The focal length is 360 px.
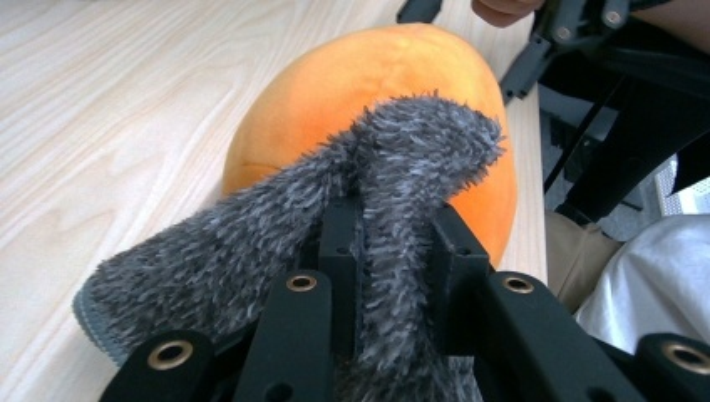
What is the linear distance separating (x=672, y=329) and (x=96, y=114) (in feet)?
1.347

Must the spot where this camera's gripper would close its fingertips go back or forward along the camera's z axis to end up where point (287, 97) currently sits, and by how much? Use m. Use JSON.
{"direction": "forward", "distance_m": 0.022}

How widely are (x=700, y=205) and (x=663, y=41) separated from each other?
1.277 meters

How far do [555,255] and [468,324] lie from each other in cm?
32.5

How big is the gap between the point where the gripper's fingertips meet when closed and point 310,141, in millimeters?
39

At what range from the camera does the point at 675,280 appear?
275mm

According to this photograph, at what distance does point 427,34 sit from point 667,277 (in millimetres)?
281

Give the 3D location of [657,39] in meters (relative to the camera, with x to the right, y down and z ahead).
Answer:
(0.258, -0.138, 0.308)

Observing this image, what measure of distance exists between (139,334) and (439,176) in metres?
0.085

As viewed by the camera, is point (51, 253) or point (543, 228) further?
point (543, 228)

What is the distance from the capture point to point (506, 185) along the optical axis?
5.36 inches

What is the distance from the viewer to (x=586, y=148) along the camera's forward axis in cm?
134.0

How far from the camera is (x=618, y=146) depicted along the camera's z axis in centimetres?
43.3

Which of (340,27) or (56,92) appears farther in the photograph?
(340,27)

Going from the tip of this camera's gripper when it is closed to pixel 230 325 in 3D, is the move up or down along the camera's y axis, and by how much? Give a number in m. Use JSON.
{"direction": "down", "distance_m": 0.023}

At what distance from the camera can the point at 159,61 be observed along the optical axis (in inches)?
9.58

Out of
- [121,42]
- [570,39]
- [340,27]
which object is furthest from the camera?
[340,27]

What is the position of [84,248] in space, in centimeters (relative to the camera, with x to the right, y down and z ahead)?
(-12.5, 2.2, 16.6)

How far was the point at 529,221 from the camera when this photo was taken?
240mm

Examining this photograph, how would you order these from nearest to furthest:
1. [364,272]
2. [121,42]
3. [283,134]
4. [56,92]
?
[364,272] → [283,134] → [56,92] → [121,42]

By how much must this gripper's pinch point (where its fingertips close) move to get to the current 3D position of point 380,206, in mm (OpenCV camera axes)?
(-3, -6, -24)

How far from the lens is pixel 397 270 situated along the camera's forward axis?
0.265ft

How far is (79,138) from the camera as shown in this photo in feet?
0.646

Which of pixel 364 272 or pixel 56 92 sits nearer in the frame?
pixel 364 272

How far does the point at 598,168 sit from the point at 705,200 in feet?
3.833

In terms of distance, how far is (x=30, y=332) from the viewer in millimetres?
144

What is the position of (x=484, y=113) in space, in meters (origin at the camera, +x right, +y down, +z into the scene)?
(0.049, -0.033, 0.137)
